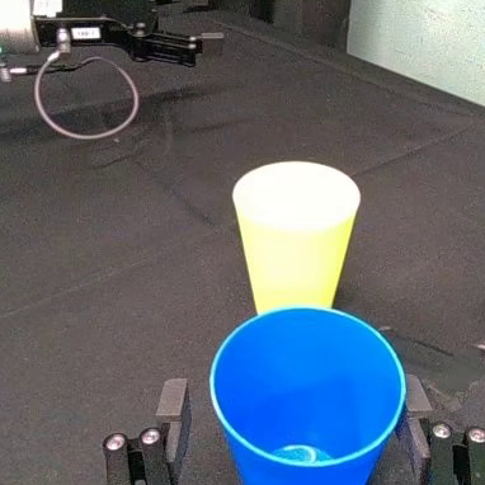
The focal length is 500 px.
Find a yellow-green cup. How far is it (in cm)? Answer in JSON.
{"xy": [297, 207], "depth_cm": 27.9}
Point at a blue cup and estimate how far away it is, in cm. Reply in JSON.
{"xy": [309, 385], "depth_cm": 21.2}
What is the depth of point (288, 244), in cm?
23.4
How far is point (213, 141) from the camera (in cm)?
48.3
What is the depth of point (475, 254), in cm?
34.0
